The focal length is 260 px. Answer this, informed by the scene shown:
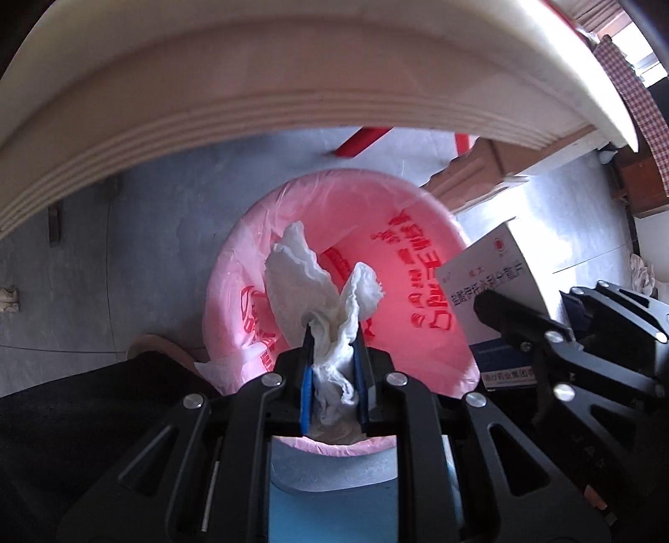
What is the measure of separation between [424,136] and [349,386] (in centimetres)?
66.4

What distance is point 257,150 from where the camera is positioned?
1.589ft

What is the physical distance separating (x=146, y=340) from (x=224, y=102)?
46.8 centimetres

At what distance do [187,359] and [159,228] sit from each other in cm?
26.5

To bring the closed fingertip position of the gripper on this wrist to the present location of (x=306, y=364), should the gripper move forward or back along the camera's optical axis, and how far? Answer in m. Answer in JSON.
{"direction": "back", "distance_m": 0.042}

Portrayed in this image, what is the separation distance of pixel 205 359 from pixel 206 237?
23.2 centimetres

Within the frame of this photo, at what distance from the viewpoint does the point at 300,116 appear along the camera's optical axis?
4.41 inches

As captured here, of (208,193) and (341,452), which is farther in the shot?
(208,193)

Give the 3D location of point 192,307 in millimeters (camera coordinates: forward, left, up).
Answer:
(426, 267, -72)

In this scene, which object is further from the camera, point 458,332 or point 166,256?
point 166,256

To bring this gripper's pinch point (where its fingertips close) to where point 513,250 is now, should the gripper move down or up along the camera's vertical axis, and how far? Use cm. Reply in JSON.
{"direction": "up", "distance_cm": 4.3}

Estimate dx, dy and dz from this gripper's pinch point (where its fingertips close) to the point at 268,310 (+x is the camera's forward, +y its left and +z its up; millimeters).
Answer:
(201, 88, -20)

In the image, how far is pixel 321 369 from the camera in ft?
0.293

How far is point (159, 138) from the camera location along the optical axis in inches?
3.54

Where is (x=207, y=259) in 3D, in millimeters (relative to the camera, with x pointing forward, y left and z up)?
(442, 239, 18)

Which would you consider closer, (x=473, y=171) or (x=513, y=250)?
(x=513, y=250)

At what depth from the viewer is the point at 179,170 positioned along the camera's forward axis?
44.6cm

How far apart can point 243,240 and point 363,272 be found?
0.118 m

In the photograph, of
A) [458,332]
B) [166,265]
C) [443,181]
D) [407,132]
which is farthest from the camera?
[407,132]

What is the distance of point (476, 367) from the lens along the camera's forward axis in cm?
21.8

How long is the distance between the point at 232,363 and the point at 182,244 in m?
0.353

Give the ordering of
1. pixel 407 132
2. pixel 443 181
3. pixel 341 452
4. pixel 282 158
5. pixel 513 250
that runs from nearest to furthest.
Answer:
pixel 513 250, pixel 341 452, pixel 443 181, pixel 282 158, pixel 407 132

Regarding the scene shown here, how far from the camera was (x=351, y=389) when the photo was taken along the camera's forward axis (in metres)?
0.083

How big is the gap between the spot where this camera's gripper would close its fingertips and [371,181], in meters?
0.148

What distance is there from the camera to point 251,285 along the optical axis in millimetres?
261

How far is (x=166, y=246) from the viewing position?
0.427 meters

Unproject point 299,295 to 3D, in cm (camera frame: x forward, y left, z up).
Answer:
(11.8, 1.6, -1.2)
